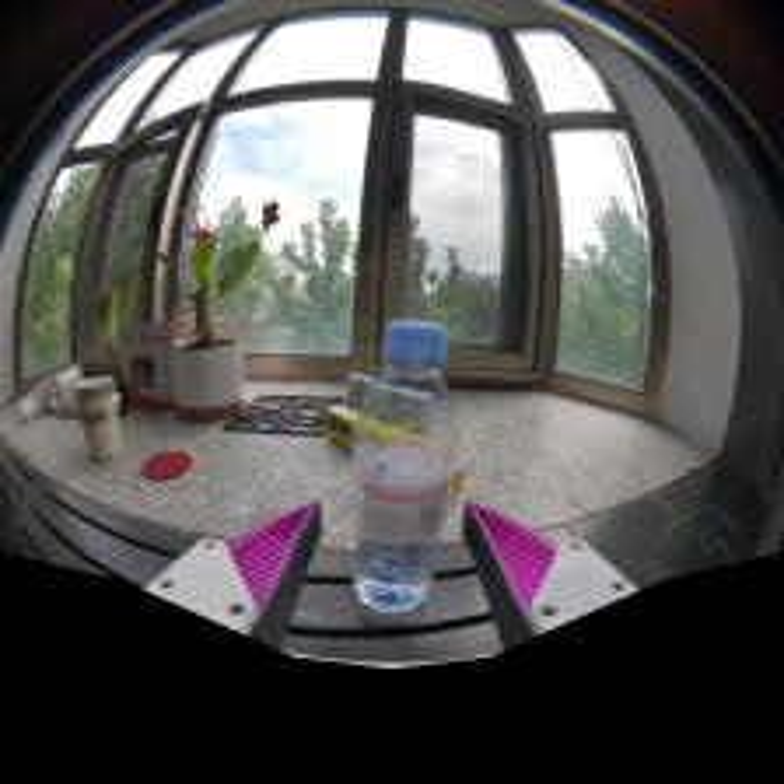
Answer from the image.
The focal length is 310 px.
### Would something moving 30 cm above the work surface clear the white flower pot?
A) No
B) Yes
B) Yes

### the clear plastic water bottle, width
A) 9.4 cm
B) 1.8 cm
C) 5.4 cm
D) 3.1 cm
C) 5.4 cm

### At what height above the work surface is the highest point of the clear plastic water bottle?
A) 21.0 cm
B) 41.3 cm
A) 21.0 cm

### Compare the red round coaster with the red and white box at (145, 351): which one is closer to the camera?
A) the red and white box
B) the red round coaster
B) the red round coaster

